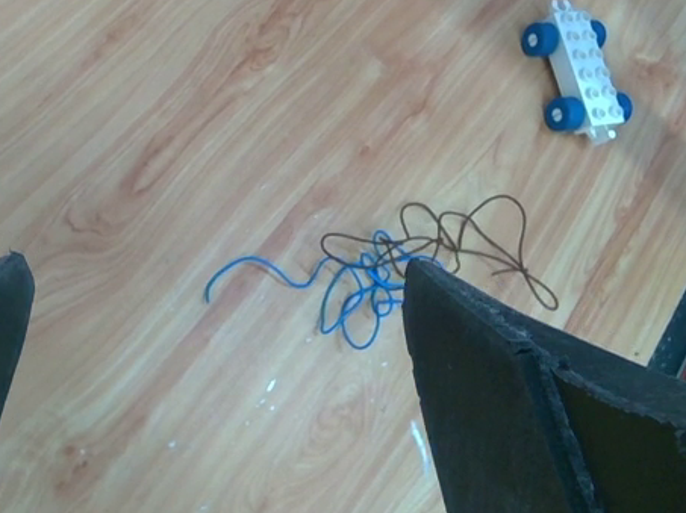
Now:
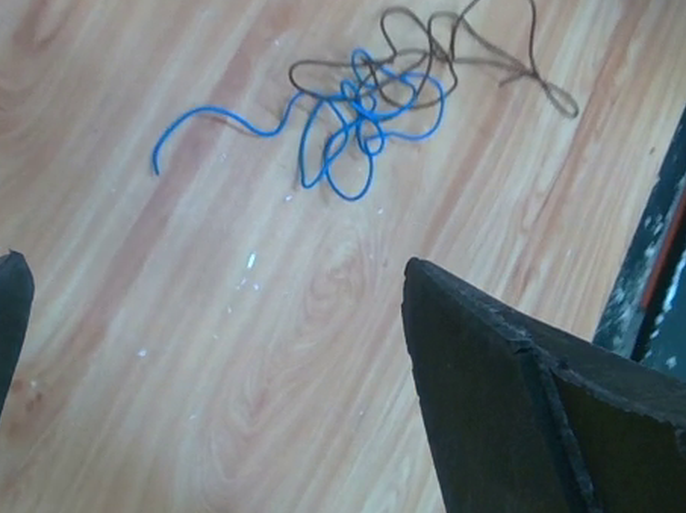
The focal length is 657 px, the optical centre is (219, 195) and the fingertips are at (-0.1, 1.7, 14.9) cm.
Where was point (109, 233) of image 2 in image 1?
[163, 342]
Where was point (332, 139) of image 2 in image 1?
[350, 298]
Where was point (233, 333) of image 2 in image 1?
[247, 443]
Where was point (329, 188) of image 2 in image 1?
[342, 337]
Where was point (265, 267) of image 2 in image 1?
[282, 392]
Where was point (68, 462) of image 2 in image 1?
out of view
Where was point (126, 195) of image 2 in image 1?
[180, 315]
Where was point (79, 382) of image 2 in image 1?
[117, 457]
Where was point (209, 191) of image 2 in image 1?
[246, 323]
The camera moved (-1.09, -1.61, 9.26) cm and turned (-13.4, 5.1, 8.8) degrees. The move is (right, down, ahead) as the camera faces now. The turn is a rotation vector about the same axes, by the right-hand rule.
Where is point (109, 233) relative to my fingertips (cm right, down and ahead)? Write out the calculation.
Match in image 1: (163, 342)
Lens distortion: small
Corrected for the turn = (163, 342) rotated by (13.4, -5.1, -8.8) degrees = (117, 198)
Shift in y = 198 - 233 = -35 px
Pixels from centre = 198 - 195 = 3 px
Depth = (focal length * move down - pixels from centre * move ahead) / shift = (657 * (-1.61) - 3 * 9.26) / (-35) = (-1057.77 - 27.78) / (-35) = -1085.55 / (-35) = 31.0 cm
Right of the camera = (x - centre x) * depth / focal length = (109 - 219) * 31.0 / 657 = -5.2 cm
Down from the camera = (y - centre y) * depth / focal length = (233 - 195) * 31.0 / 657 = 1.8 cm
From the fingertips = (right, down, depth) - fingertips = (-5.2, 1.8, 31.0) - (-0.1, 1.7, 14.9) = (-5.1, 0.1, 16.1) cm
Between the fingers? no
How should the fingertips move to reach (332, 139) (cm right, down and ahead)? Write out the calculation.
Match in image 1: (350, 298)
Lens distortion: small
Corrected for the turn = (350, 298) rotated by (13.4, -5.1, -8.8) degrees = (292, 127)
Shift in x = 292 - 332 = -40 px
Pixels from centre = 292 - 219 = 73 px
Depth = (focal length * move right - pixels from centre * move ahead) / shift = (657 * (-1.09) - 73 * 9.26) / (-40) = (-716.13 - 675.98) / (-40) = -1392.11 / (-40) = 34.8 cm
Right of the camera = (x - centre x) * depth / focal length = (332 - 219) * 34.8 / 657 = 6.0 cm
Down from the camera = (y - centre y) * depth / focal length = (139 - 195) * 34.8 / 657 = -3.0 cm
From the fingertips = (right, down, depth) - fingertips = (6.0, -3.0, 34.8) - (-0.1, 1.7, 14.9) = (6.1, -4.7, 19.9) cm
Between the fingers? no
